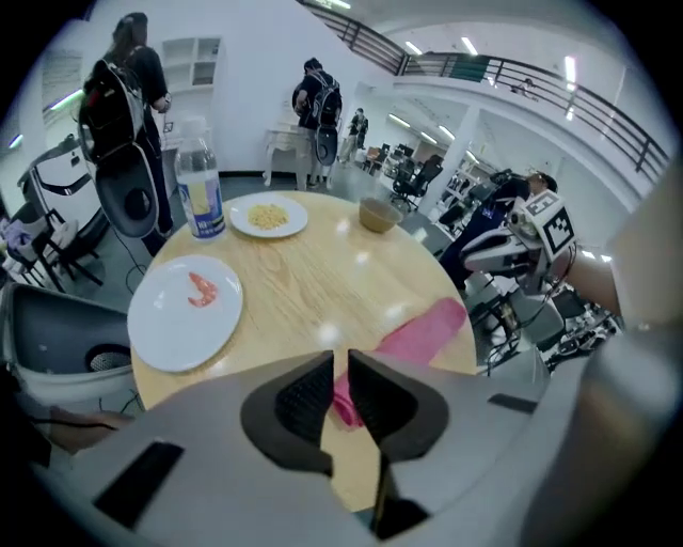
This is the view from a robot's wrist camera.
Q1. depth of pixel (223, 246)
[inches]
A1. 8.6 in

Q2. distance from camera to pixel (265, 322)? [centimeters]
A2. 17.3 cm

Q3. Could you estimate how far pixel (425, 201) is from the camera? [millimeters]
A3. 2919 mm

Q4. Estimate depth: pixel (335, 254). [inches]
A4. 11.2 in

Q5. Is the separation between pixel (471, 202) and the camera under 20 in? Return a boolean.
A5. false

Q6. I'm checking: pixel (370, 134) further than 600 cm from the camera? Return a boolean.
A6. false

